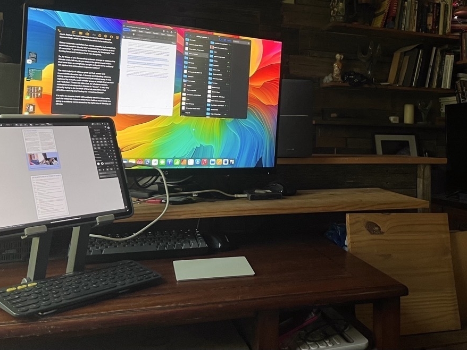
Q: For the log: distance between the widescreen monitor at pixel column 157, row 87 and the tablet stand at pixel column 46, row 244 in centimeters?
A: ~40.6 cm.
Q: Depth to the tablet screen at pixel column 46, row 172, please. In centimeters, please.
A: ~85.7 cm.
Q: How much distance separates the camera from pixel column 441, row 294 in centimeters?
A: ~114.7 cm.
